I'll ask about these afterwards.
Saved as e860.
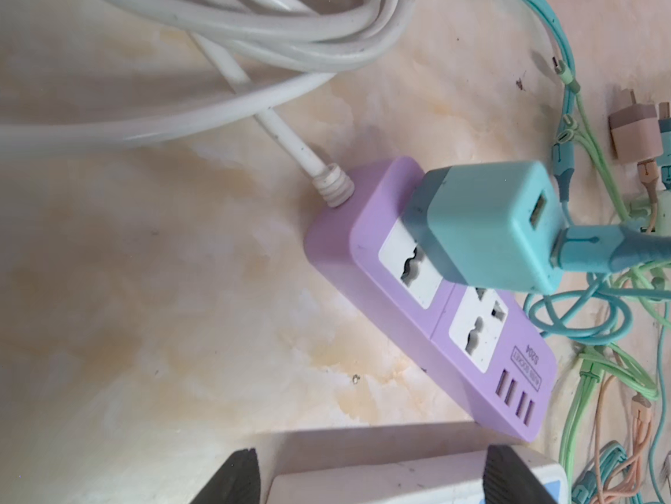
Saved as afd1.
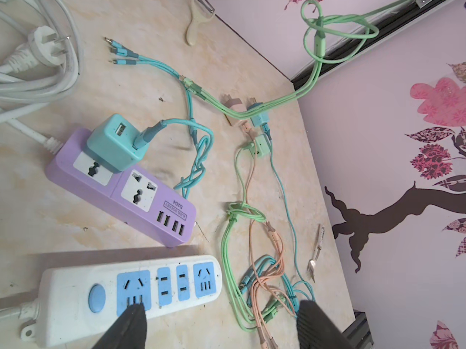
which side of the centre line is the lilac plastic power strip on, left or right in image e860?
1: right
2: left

1

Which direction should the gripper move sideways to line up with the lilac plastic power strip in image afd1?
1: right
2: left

2

